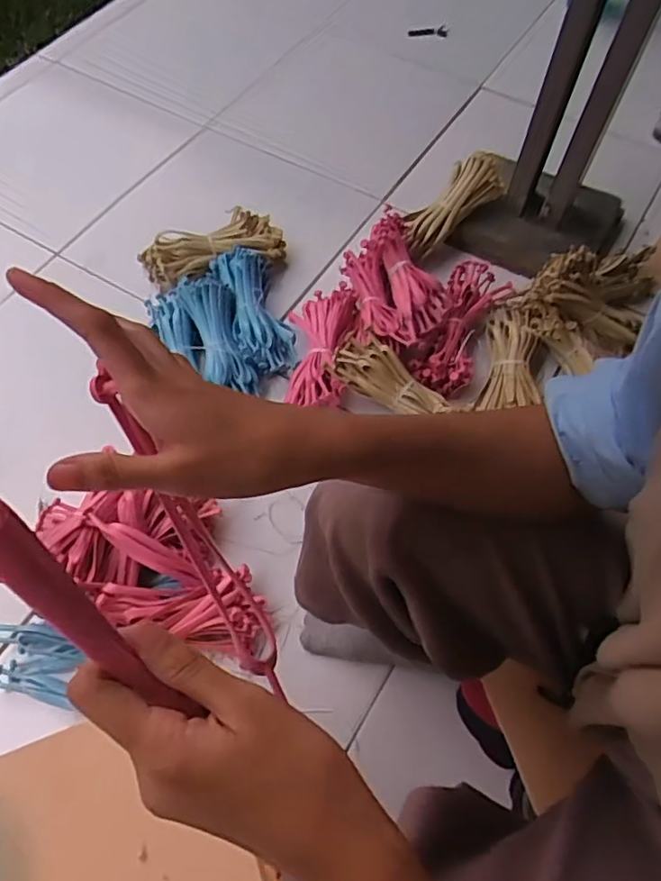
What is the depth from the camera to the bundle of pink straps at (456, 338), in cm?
87.0
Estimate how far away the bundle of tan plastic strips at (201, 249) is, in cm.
96.2
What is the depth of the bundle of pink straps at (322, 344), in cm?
86.8
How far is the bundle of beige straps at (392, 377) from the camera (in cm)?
81.1
